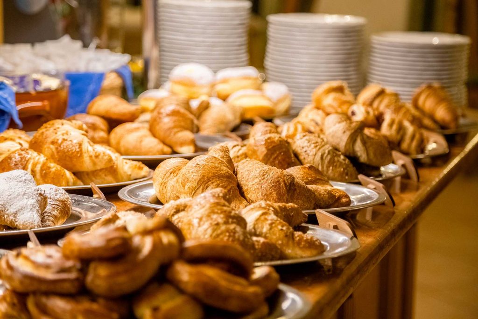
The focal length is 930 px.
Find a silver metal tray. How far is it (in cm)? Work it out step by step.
Position in the image: (353, 190)
Endpoints: (118, 194), (383, 198)
Apparent span = √((383 − 118)² + (198 − 194)²) = 265 px
True span ≈ 40.3 cm
Distance from the camera = focal length × true span / apparent span = 930 × 40.3 / 265 = 141.4 cm
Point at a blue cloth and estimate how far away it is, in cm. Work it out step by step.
Position in the image: (92, 88)
Endpoints: (68, 96), (131, 74)
Apparent span = √((131 − 68)² + (96 − 74)²) = 67 px
True span ≈ 14.1 cm
Distance from the camera = focal length × true span / apparent span = 930 × 14.1 / 67 = 195.7 cm
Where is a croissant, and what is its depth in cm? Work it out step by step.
Position in the image: (275, 186)
Endpoints: (236, 171), (329, 204)
Apparent span = √((329 − 236)² + (204 − 171)²) = 99 px
True span ≈ 13.8 cm
Distance from the camera = focal length × true span / apparent span = 930 × 13.8 / 99 = 129.6 cm
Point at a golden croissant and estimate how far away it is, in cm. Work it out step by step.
Position in the image: (197, 177)
Endpoints: (153, 179), (235, 176)
Apparent span = √((235 − 153)² + (179 − 176)²) = 82 px
True span ≈ 11.5 cm
Distance from the camera = focal length × true span / apparent span = 930 × 11.5 / 82 = 130.4 cm
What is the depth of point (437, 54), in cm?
231.9
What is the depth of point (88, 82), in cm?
195.0
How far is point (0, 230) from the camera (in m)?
1.213
